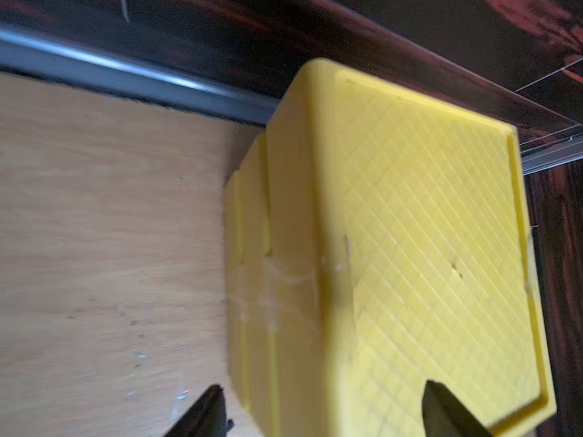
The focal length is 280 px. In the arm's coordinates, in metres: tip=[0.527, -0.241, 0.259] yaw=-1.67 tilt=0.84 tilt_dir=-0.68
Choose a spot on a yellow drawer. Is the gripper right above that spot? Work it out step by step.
Yellow drawer: pixel (381, 280)
Where the gripper would land: (202, 332)
Offset right in the image ≈ 0.041 m
Offset up in the image ≈ 0.039 m
Image right, in the arm's axes = (cos(yaw), sin(yaw)) = (cos(-1.67), sin(-1.67)) = (-0.099, -0.995)
Image up, in the arm's axes = (-sin(yaw), cos(yaw)) = (0.995, -0.099)
Move = offset right × image right + offset up × image up = 0.041 × (-0.099, -0.995) + 0.039 × (0.995, -0.099) = (0.035, -0.045) m
New position = tip + move = (0.527, -0.241) + (0.035, -0.045) = (0.562, -0.286) m
Length of the move = √(0.035² + (-0.045)²) = 0.057 m
Lined up (within 0.02 m)? 0.057 ≥ 0.02, so no
